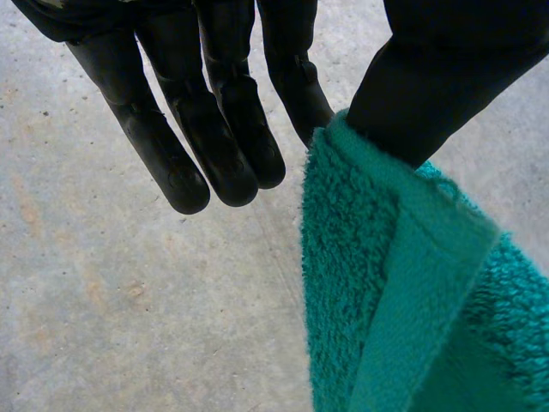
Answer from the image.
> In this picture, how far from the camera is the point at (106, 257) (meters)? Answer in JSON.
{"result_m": 0.552}
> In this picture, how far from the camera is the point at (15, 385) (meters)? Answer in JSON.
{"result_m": 0.494}
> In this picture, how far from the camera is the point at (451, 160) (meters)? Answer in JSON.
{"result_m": 0.792}
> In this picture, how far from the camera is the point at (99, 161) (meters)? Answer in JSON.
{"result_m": 0.570}
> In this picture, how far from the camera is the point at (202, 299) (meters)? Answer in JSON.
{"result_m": 0.582}
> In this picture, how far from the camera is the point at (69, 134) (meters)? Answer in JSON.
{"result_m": 0.564}
